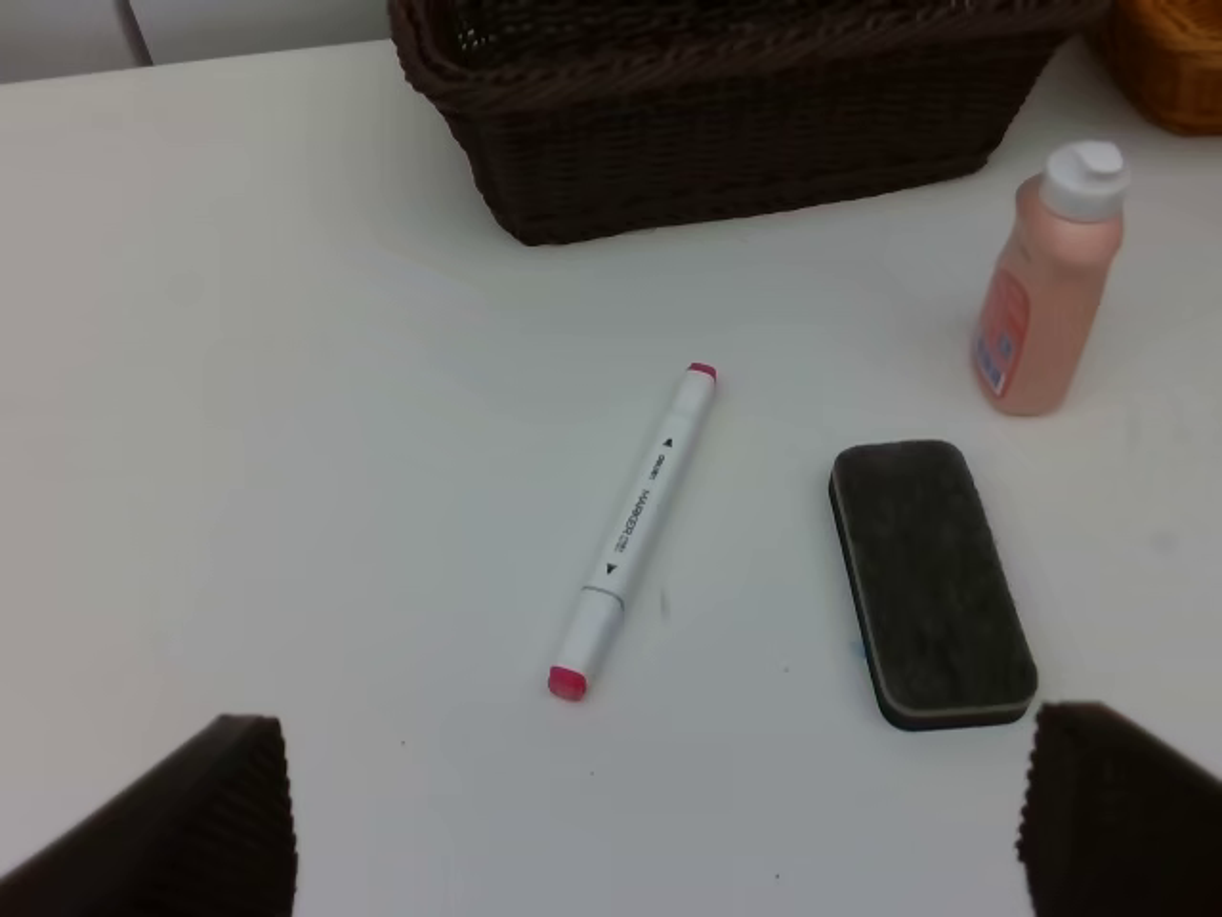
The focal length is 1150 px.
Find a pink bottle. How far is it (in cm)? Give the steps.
Location: (1041, 287)
Edges: (1000, 260), (1102, 292)
Span in pixels = √((1102 - 1000)² + (292 - 260)²) = 107 px
Real span ≈ 3.9 cm
Distance = focal length · real span / span in pixels = 1150 · 3.9 / 107 = 41.9 cm
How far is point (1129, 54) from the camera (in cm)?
59.7
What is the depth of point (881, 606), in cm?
41.8
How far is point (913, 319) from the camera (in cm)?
52.5
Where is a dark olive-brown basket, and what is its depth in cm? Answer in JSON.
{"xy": [726, 115], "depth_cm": 49.9}
